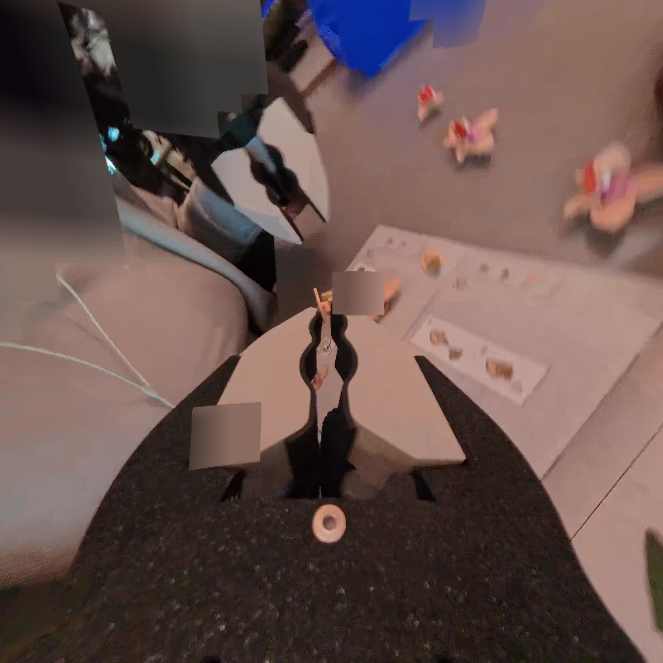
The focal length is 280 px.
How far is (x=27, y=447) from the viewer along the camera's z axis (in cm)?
16.6

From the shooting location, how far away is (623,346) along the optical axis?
124 mm

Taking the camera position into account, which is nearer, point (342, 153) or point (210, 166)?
point (210, 166)

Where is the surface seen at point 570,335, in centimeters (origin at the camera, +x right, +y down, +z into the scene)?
(11.8, 0.2, 13.8)

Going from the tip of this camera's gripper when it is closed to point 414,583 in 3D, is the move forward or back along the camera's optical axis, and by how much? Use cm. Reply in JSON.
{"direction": "back", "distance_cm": 10.1}

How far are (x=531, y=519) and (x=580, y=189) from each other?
0.20 m

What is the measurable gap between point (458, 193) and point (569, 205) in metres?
0.09

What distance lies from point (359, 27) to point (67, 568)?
618mm

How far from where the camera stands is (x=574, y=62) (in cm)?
21.0

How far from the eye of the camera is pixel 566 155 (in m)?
0.18

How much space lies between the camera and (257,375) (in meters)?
0.09

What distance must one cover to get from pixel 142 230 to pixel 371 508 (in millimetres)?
321

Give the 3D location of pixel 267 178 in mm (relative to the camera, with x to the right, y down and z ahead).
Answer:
(-49, -118, 214)

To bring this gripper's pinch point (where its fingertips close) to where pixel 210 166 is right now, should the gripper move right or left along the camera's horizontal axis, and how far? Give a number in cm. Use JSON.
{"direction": "left", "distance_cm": 8.7}

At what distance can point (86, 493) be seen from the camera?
174 millimetres

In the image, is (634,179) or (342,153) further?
(342,153)

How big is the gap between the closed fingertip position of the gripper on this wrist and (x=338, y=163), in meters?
0.31

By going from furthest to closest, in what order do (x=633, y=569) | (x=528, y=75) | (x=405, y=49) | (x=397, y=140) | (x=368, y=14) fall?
(x=405, y=49), (x=368, y=14), (x=397, y=140), (x=528, y=75), (x=633, y=569)

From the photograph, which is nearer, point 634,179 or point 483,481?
point 483,481

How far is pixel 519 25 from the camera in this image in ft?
0.88

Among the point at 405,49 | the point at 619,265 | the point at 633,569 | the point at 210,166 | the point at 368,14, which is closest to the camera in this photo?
the point at 633,569

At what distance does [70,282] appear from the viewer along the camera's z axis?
22.0 centimetres

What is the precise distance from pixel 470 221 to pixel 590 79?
0.411 ft

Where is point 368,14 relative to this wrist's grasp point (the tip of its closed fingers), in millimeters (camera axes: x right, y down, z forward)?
(49, -401, 218)

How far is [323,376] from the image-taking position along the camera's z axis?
224mm

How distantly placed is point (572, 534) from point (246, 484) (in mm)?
132

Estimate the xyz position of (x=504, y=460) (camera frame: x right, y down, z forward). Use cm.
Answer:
(4.0, 3.0, 6.4)
